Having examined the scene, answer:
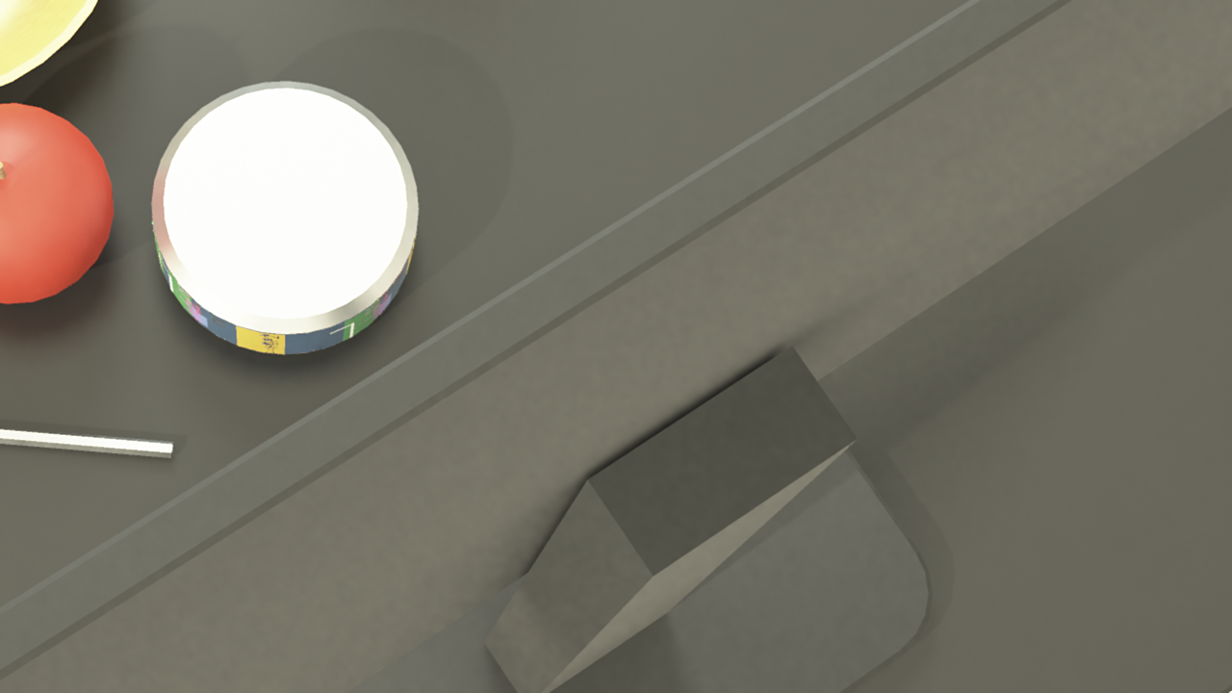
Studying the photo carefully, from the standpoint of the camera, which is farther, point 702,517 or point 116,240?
point 116,240

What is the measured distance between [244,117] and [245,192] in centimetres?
2.5

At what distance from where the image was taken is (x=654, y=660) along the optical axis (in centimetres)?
79.6

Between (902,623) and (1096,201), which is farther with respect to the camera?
(1096,201)

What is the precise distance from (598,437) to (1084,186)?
229 mm

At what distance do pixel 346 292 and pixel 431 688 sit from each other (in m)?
0.129

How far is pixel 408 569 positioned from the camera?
48.7 cm

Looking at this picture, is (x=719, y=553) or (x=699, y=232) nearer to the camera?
(x=699, y=232)

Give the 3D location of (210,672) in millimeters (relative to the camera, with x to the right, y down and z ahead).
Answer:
(-72, 58, 440)

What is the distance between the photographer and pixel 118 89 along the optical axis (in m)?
0.829

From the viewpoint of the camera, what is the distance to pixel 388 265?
790 millimetres

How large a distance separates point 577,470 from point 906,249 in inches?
3.34

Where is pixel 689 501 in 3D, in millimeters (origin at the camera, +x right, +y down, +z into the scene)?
(16, 33, 532)

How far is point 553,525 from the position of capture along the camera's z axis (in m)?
0.594

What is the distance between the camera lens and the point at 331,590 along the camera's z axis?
1.450ft

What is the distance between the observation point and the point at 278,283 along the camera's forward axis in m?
0.784

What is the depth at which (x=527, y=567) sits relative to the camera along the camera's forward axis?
25.89 inches
